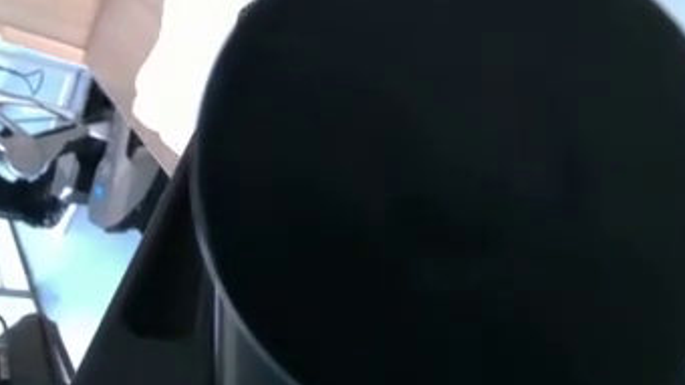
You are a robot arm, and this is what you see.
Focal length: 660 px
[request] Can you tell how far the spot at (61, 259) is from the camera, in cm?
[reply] Estimated at 224.1 centimetres.
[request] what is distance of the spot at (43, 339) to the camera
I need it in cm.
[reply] Maybe 61.2 centimetres.
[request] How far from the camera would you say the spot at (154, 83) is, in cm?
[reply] I'd estimate 42.2 centimetres.
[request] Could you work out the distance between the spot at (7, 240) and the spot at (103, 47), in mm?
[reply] About 2139 millimetres.
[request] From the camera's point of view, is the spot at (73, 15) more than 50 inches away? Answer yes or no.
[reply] no
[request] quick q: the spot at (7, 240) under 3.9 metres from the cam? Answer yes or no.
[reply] yes
